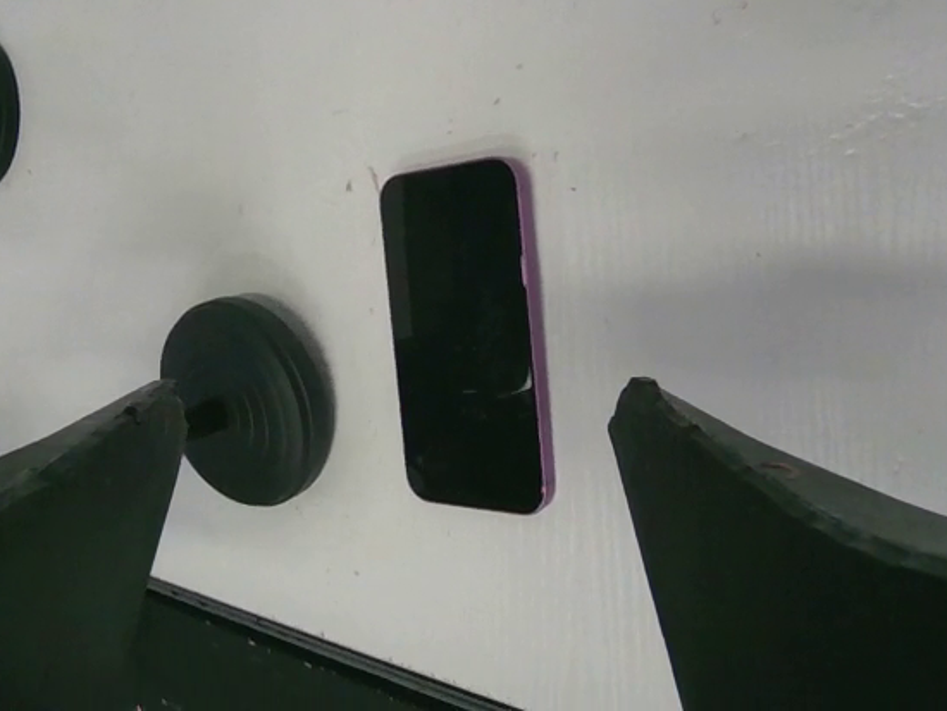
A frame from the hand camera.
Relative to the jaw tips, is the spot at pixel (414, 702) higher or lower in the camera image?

lower

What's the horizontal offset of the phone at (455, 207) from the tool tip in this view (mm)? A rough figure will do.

right by 20

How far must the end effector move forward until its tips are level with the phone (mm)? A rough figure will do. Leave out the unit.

146

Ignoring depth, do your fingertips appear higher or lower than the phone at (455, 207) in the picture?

lower

